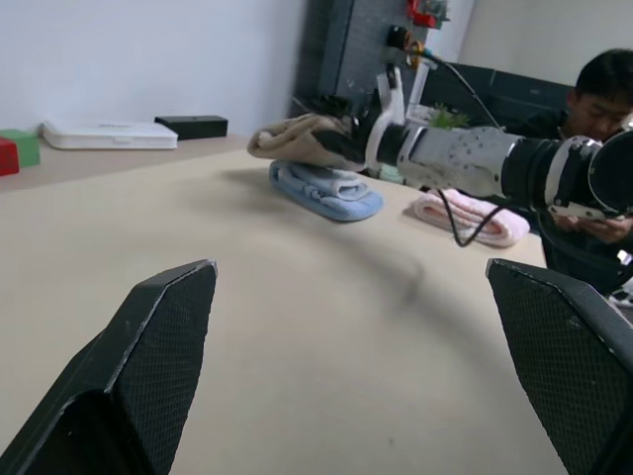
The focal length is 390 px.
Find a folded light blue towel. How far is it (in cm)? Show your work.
Pixel: (325, 187)
Edges: (272, 185), (383, 203)
Size in pixels = sqrt((383 - 272)^2 + (203 - 185)^2) = 112 px
True size: about 17.8 cm
Distance from the camera = focal length * true size / size in pixels = 390 * 17.8 / 112 = 62.0 cm
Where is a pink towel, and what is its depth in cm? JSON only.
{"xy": [471, 212], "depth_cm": 61.4}
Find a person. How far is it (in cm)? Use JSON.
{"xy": [595, 114], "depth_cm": 102.0}
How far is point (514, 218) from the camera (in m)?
0.628
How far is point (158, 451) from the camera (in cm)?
6.7
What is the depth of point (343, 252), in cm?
44.9
